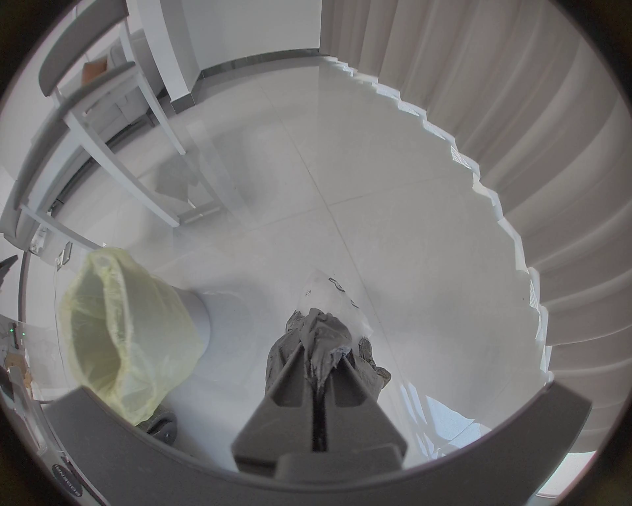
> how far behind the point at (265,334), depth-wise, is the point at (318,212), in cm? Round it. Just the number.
10
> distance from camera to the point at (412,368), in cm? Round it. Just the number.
34
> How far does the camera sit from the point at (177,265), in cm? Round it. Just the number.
40
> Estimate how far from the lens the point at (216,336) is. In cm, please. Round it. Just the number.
35
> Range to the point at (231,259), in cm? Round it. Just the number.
41
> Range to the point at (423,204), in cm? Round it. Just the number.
49
